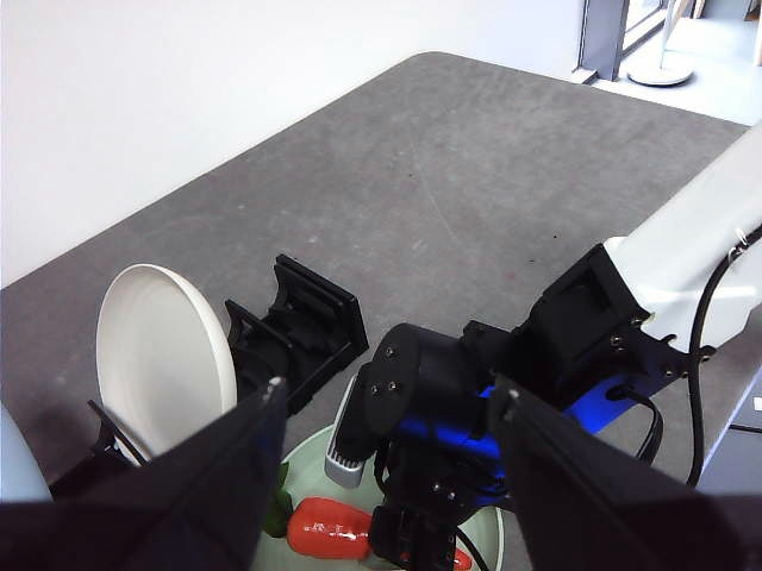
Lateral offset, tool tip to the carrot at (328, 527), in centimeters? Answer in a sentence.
To line the gripper up with the carrot at (328, 527), it needs to move 4.4 centimeters to the left.
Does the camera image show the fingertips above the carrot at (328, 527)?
Yes.
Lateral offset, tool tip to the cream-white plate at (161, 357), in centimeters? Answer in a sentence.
To line the gripper up with the cream-white plate at (161, 357), it needs to move 20.9 centimeters to the left.
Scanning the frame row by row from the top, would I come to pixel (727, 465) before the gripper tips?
No.
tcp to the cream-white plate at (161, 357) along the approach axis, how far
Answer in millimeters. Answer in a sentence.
The forward distance from the fingertips along the gripper's axis to the cream-white plate at (161, 357) is 327 millimeters.
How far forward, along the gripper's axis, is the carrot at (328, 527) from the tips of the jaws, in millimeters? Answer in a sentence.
The axial distance from the jaws to the carrot at (328, 527) is 188 millimeters.
